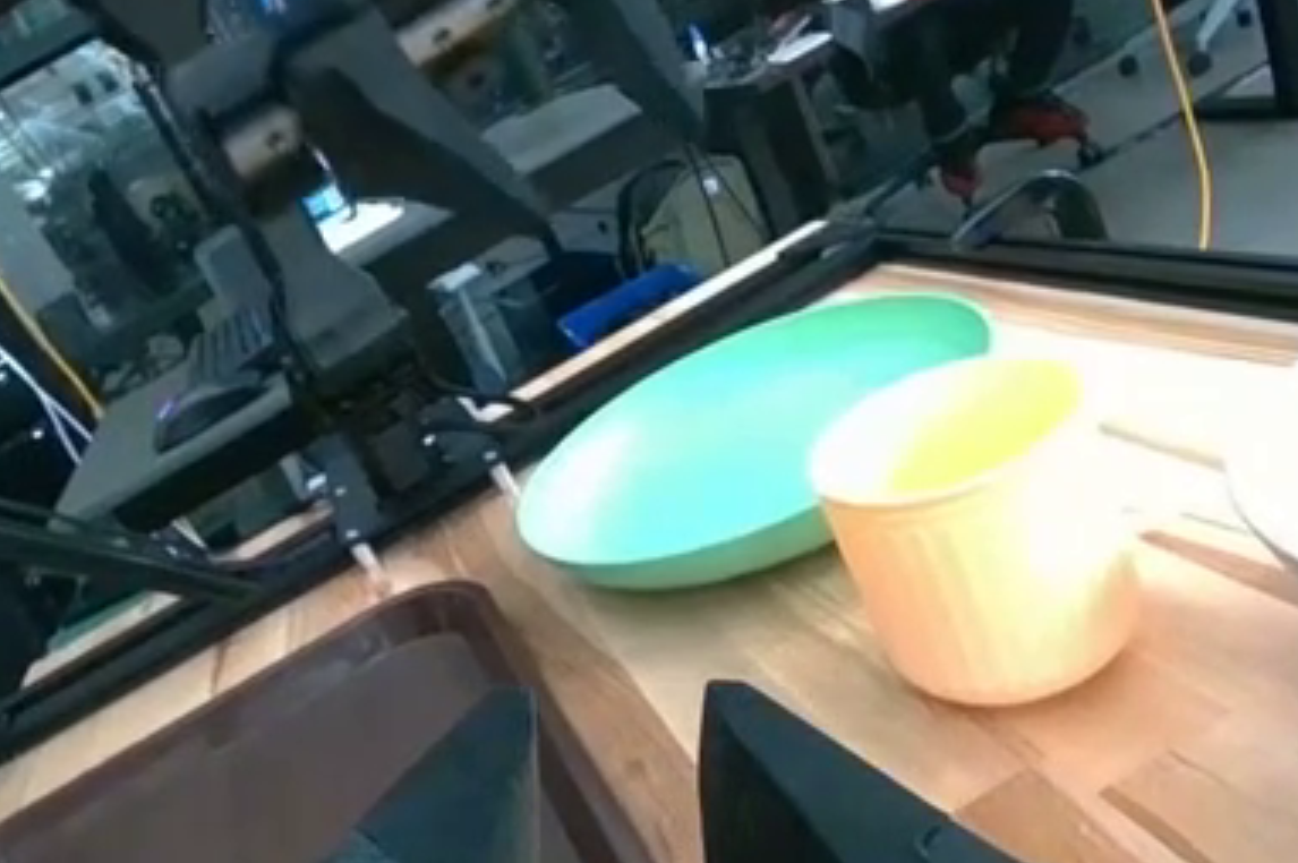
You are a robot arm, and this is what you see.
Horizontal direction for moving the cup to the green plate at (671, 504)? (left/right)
Left.

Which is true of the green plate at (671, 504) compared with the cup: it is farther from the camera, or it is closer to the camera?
Farther.

